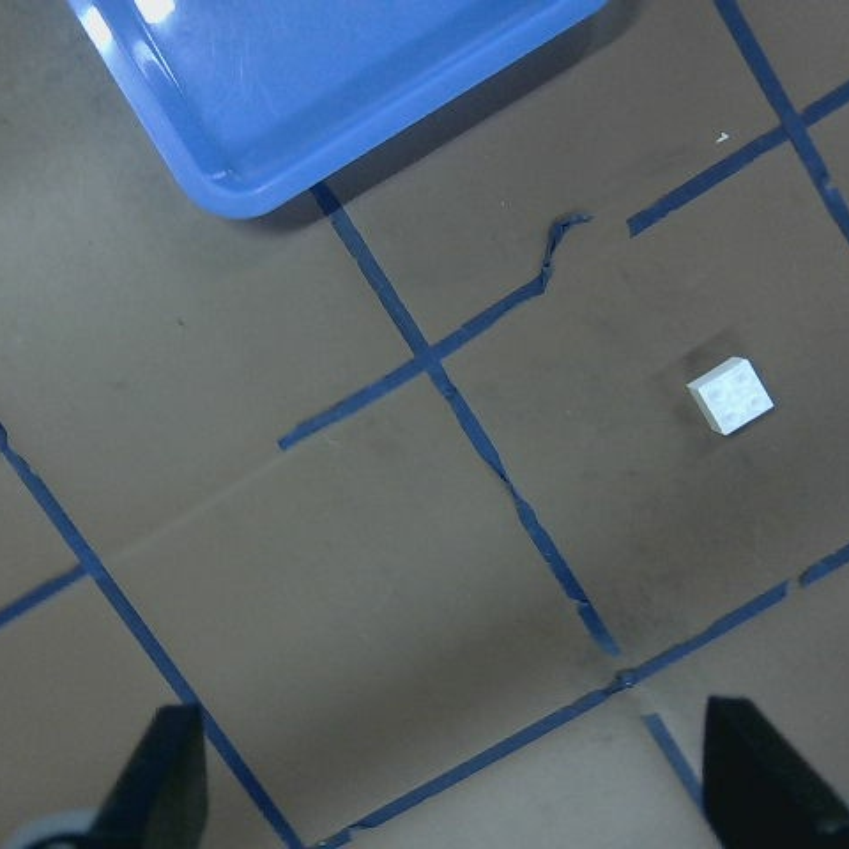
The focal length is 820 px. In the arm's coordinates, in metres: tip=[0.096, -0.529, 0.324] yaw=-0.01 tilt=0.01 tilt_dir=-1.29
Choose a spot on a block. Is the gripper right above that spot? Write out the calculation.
Block: pixel (729, 393)
Going straight down, the gripper lands at: (409, 455)
Gap right in the picture ≈ 0.180 m
Gap up in the picture ≈ 0.035 m
Picture right, in the arm's axes = (cos(yaw), sin(yaw)) = (cos(-0.01), sin(-0.01)) = (1.000, -0.010)
Picture up, in the arm's axes = (-sin(yaw), cos(yaw)) = (0.010, 1.000)
Move = gap right * picture right + gap up * picture up = 0.180 * (1.000, -0.010) + 0.035 * (0.010, 1.000) = (0.180, 0.033) m
New position = tip + move = (0.096, -0.529) + (0.180, 0.033) = (0.276, -0.496) m
Length of the move = sqrt(0.180^2 + 0.033^2) = 0.183 m
Lined up (within 0.02 m)? 0.183 >= 0.02, so no
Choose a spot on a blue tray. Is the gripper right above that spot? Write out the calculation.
Blue tray: pixel (257, 96)
Going straight down, the gripper lands at: (409, 455)
Gap right in the picture ≈ -0.080 m
Gap up in the picture ≈ 0.204 m
Picture right, in the arm's axes = (cos(yaw), sin(yaw)) = (cos(-0.01), sin(-0.01)) = (1.000, -0.010)
Picture up, in the arm's axes = (-sin(yaw), cos(yaw)) = (0.010, 1.000)
Move = gap right * picture right + gap up * picture up = -0.080 * (1.000, -0.010) + 0.204 * (0.010, 1.000) = (-0.078, 0.205) m
New position = tip + move = (0.096, -0.529) + (-0.078, 0.205) = (0.018, -0.324) m
Length of the move = sqrt((-0.078)^2 + 0.205^2) = 0.219 m
Lined up (within 0.02 m)? 0.219 >= 0.02, so no
